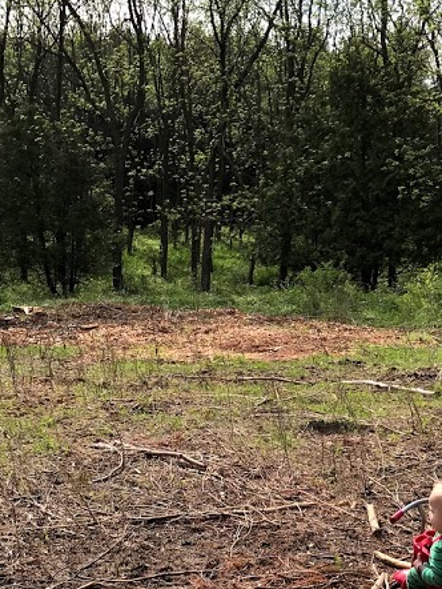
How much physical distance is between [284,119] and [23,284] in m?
9.30

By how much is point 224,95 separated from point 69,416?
18.4 m

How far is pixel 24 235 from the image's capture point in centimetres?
2299

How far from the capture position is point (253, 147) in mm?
26350

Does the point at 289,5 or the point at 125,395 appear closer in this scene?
the point at 125,395

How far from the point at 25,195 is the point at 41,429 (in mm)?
16027

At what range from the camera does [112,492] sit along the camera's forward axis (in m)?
5.83

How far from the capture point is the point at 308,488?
5809 mm

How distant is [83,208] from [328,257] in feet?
23.2

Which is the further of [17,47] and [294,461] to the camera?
[17,47]

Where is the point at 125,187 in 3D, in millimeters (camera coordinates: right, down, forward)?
(-3298, -3647, 28825)

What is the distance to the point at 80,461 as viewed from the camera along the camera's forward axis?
6.57m

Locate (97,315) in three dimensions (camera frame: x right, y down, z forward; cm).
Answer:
(-264, 48, 1740)

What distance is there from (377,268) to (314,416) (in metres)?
15.6

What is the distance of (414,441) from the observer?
700cm

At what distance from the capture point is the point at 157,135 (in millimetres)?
29578

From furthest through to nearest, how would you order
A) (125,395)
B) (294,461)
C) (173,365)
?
(173,365) > (125,395) > (294,461)

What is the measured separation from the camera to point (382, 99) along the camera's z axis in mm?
22760

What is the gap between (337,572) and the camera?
14.3ft

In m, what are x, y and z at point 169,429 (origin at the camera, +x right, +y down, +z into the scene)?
(-0.49, 1.30, 7.56)

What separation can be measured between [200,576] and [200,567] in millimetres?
124

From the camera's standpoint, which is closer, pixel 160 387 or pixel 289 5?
pixel 160 387

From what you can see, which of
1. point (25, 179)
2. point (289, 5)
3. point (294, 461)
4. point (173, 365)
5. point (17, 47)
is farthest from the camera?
point (17, 47)
